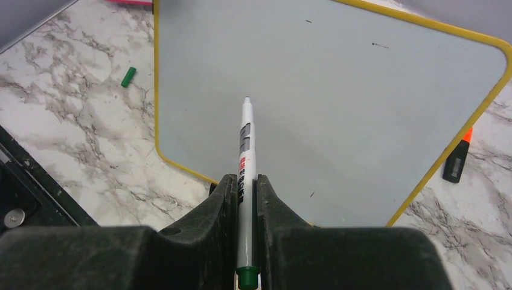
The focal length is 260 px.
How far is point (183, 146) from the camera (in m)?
0.39
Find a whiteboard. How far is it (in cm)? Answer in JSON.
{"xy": [370, 84], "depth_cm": 25.4}
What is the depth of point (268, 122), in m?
0.32
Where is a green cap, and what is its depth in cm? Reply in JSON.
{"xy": [247, 272], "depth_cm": 9.7}
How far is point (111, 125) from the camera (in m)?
0.46
